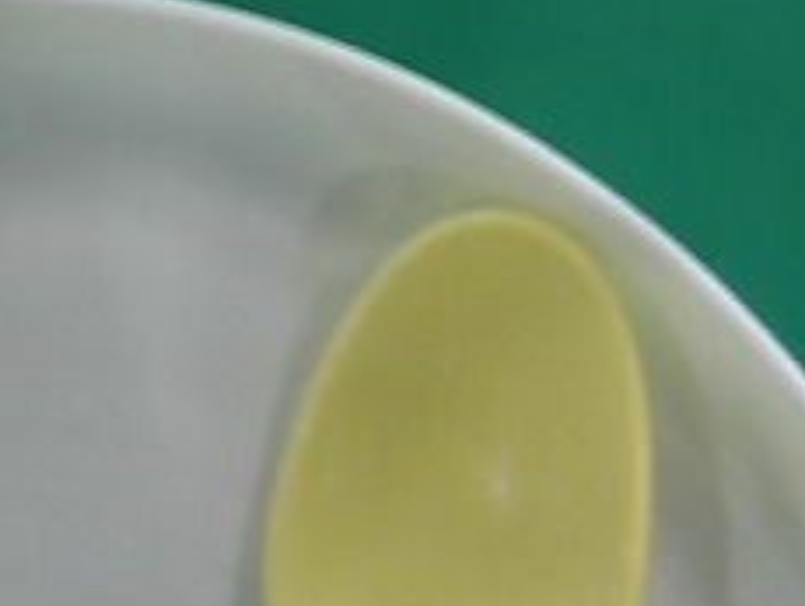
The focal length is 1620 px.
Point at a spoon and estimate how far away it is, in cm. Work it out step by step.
Location: (456, 520)
Edges: (267, 565), (645, 565)
Size in pixels = 645 - 267 = 378 px
Actual size ≈ 3.4 cm
Depth = focal length × actual size / size in pixels = 1620 × 3.4 / 378 = 14.6 cm
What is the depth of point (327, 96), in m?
0.142
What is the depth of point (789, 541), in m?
0.146
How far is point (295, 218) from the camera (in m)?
0.150
